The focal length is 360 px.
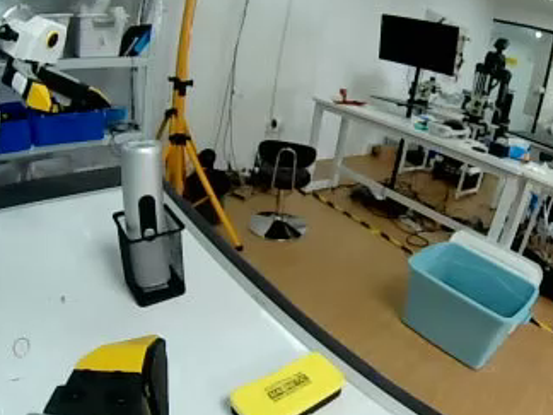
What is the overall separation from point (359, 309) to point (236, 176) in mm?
1520

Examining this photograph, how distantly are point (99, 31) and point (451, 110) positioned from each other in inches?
113.12

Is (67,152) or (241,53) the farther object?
(241,53)

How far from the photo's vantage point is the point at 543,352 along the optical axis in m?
1.259

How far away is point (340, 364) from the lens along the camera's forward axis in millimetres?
370

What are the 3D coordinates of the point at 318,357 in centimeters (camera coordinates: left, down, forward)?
(-3.6, 15.3, 34.5)

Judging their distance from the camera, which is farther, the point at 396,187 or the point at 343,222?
the point at 396,187

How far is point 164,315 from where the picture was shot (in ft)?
1.382

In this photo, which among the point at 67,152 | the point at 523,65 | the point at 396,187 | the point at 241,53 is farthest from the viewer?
the point at 523,65

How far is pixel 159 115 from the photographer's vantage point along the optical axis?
95.91 inches

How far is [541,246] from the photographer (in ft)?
7.095

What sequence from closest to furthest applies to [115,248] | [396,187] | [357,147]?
1. [115,248]
2. [396,187]
3. [357,147]

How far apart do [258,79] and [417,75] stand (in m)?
1.278

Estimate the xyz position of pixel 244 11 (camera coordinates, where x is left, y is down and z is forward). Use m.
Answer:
(0.322, -1.499, 2.513)

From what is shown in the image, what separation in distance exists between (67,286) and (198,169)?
1.530 m

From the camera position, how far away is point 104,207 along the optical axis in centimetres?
65.0

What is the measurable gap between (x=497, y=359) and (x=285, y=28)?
9.247ft

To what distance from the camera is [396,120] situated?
2172mm

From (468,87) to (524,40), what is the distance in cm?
132.7

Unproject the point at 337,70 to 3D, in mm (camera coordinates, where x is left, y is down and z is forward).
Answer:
(-547, -1324, 3284)

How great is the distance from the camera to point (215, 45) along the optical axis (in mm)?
2515

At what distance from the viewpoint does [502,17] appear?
4406 millimetres

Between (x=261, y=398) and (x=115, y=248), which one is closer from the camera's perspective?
(x=261, y=398)
